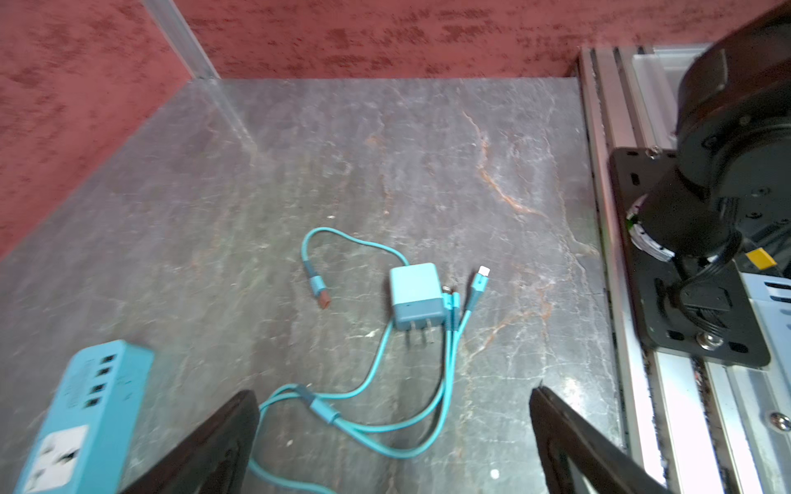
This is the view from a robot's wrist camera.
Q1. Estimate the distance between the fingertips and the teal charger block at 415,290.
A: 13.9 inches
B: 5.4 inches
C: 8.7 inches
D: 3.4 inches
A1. B

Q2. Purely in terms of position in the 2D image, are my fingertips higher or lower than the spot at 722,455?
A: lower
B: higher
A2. B

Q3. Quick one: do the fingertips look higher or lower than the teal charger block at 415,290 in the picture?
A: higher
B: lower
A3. B

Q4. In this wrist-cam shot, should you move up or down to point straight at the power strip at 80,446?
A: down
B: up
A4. A

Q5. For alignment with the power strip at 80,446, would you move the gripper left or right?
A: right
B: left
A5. B

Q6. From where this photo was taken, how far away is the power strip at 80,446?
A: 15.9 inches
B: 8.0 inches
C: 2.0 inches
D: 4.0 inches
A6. B

